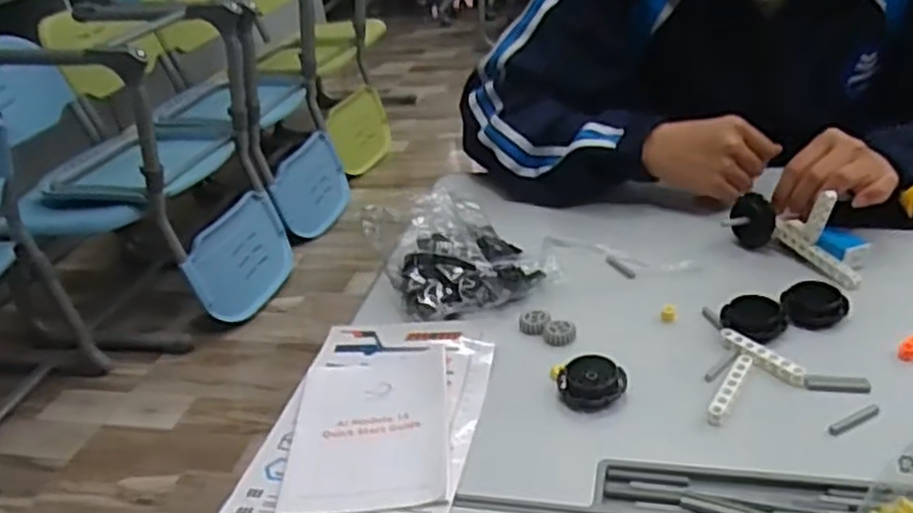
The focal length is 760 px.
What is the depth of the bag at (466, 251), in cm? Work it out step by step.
Opposite edges: (383, 261), (554, 261)
Physical size ≈ 15.6 cm
Apparent size = 554 − 383 = 171 px
Distance = focal length × physical size / apparent size = 760 × 15.6 / 171 = 69.3 cm
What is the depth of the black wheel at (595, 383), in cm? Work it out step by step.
Opposite edges: (556, 382), (627, 382)
Physical size ≈ 5.2 cm
Apparent size = 627 − 556 = 71 px
Distance = focal length × physical size / apparent size = 760 × 5.2 / 71 = 55.7 cm
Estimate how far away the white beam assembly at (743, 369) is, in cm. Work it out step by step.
Opposite edges: (718, 387), (804, 386)
Physical size ≈ 6.0 cm
Apparent size = √((804 − 718)² + (387 − 386)²) = 86 px
Distance = focal length × physical size / apparent size = 760 × 6.0 / 86 = 53.0 cm
